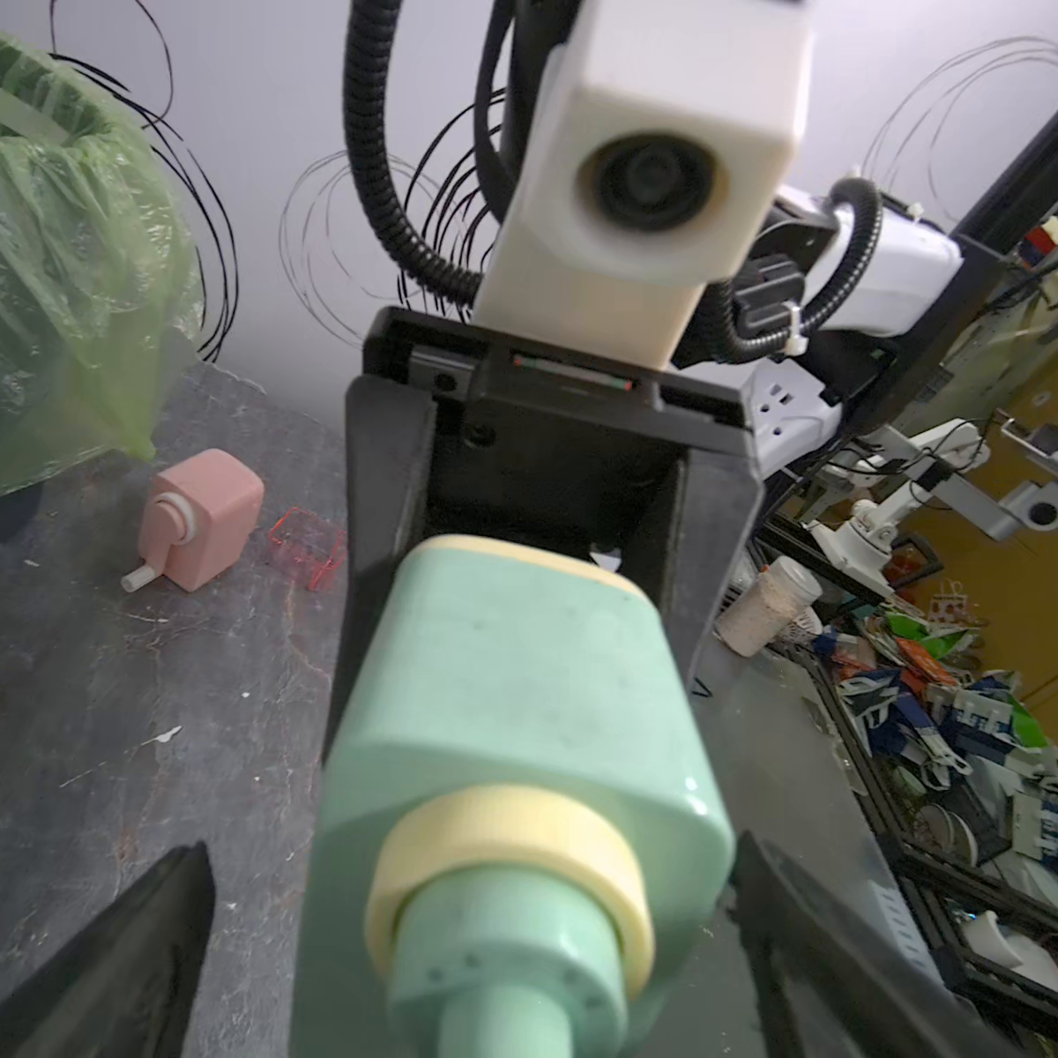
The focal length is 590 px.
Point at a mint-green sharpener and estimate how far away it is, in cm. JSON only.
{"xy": [517, 685], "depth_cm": 8.4}
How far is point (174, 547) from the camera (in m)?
0.416
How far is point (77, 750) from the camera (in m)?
0.332
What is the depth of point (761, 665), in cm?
80.6
